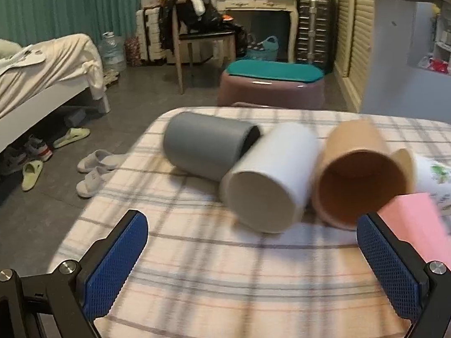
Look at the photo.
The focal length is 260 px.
Who's farther from the camera here, the white cup at pixel (x=266, y=189) or the teal-topped stool? Return JSON.

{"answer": "teal-topped stool"}

Could you tell me how long the white cup at pixel (x=266, y=189) is in the real world, in centimeters? Return JSON.

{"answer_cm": 11.2}

For my lab report, what is the width of the white cup at pixel (x=266, y=189), in centimeters? Return JSON.

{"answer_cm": 6.7}

Which is at a greater distance from the camera, the brown cup at pixel (x=357, y=177) or the teal seat? Return JSON.

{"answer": "teal seat"}

